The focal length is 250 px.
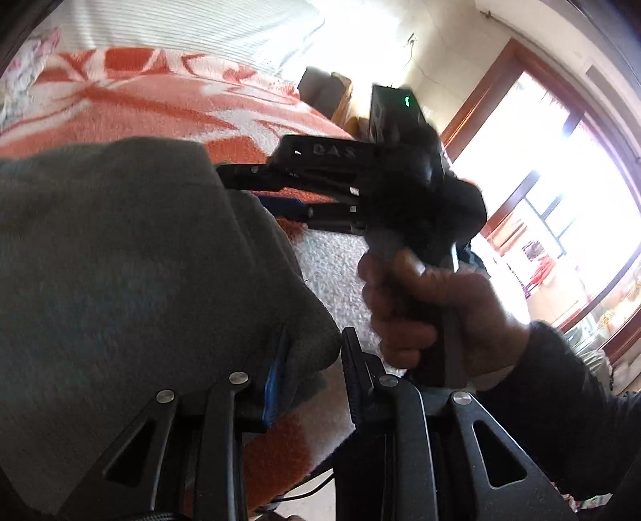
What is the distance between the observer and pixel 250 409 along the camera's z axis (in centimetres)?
6.2

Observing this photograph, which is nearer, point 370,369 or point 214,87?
point 370,369

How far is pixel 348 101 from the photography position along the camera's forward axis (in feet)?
3.049

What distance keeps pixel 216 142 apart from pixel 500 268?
183.4 centimetres

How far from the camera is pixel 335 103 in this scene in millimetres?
959

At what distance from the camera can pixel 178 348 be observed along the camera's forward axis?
89 mm

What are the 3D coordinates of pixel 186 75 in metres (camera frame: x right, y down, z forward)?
(-0.292, -0.442, 0.372)

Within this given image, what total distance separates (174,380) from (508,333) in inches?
6.98

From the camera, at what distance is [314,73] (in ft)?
2.894

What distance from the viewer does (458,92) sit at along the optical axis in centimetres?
135.6

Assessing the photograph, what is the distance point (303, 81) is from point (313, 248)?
109.2 centimetres

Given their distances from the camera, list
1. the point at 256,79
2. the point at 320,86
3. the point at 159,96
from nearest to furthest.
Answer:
1. the point at 159,96
2. the point at 256,79
3. the point at 320,86

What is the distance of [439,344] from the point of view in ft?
0.378

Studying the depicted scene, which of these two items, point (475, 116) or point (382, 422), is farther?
point (475, 116)

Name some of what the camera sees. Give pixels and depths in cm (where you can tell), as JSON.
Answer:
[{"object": "bright window", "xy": [561, 180]}, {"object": "grey pants", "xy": [120, 261], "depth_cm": 8.3}]

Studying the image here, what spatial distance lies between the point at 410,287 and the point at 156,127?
310 mm

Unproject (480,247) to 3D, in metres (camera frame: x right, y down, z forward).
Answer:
(1.046, -0.146, 1.313)

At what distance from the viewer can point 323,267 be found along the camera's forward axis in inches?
8.23
